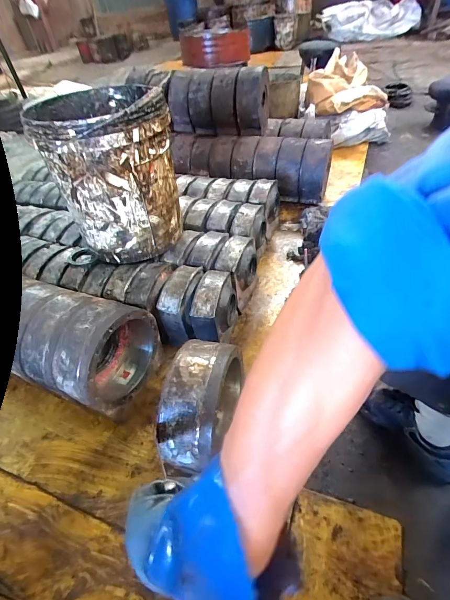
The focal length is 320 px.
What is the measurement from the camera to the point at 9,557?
0.57 meters

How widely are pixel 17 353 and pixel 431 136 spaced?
203.8cm

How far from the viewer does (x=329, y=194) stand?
51.91 inches

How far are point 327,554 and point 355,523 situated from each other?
0.232 ft

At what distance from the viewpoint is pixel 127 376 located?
75.7 centimetres

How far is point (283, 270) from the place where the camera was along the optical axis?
1027 mm

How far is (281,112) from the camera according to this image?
5.719ft

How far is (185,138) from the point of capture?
1.39 m

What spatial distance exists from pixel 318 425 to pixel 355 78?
6.763 ft

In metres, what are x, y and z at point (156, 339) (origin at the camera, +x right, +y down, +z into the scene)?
(-0.169, 0.096, 0.785)

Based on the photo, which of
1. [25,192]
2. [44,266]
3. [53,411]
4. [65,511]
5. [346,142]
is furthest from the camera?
[346,142]

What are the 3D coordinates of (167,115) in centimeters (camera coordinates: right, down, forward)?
(-12.1, -38.9, 67.7)

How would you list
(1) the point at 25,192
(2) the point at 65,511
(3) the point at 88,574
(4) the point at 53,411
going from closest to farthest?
(3) the point at 88,574
(2) the point at 65,511
(4) the point at 53,411
(1) the point at 25,192

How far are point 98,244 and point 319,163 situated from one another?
2.657ft

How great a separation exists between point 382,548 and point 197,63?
2735 millimetres

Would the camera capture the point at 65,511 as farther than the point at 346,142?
No

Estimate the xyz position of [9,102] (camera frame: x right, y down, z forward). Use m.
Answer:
(-1.336, -1.223, 1.984)

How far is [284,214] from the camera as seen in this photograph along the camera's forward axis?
50.15 inches

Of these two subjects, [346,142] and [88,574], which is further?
[346,142]

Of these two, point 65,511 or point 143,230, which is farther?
point 143,230

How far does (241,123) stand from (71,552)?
4.470ft

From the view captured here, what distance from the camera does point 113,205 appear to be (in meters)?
0.70

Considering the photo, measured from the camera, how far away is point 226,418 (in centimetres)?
65.4
